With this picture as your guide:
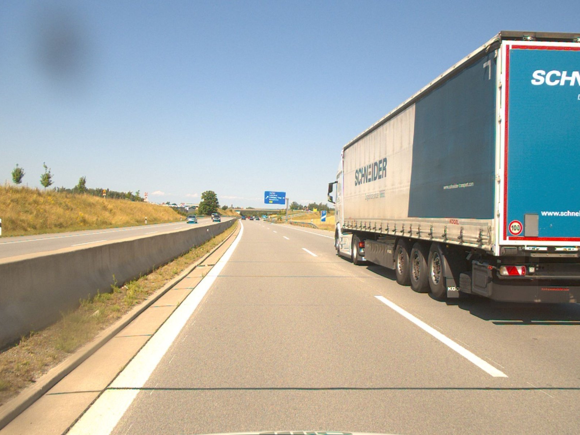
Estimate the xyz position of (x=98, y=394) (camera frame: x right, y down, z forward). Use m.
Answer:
(-1.72, 1.51, 5.21)

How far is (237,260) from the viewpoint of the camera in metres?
20.6

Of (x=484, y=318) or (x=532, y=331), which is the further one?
(x=484, y=318)

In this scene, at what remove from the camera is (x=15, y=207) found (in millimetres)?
49923

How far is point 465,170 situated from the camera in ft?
31.3

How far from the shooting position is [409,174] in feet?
42.6

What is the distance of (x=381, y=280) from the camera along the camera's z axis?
14.6 metres

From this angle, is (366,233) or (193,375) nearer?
(193,375)

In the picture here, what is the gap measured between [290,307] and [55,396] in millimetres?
5234

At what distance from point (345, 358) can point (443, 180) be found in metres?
5.24

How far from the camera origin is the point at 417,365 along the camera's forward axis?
20.0 ft

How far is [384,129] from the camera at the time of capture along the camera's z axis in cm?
1537

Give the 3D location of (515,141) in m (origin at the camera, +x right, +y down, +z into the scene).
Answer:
(2.93, -0.94, 7.69)

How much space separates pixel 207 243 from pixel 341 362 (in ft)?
79.8

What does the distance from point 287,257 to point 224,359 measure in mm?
15831

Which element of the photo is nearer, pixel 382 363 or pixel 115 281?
pixel 382 363

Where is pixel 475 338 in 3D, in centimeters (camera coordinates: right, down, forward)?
(238, 148, 760)

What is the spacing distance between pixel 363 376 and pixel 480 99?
5.10 meters

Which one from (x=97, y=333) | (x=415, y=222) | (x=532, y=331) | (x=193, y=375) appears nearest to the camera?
(x=193, y=375)

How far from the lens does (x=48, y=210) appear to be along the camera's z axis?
5772cm

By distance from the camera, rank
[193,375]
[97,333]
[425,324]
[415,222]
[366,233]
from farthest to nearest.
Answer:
[366,233]
[415,222]
[425,324]
[97,333]
[193,375]

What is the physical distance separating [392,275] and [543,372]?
9642 mm

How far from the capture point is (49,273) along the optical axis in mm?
8136
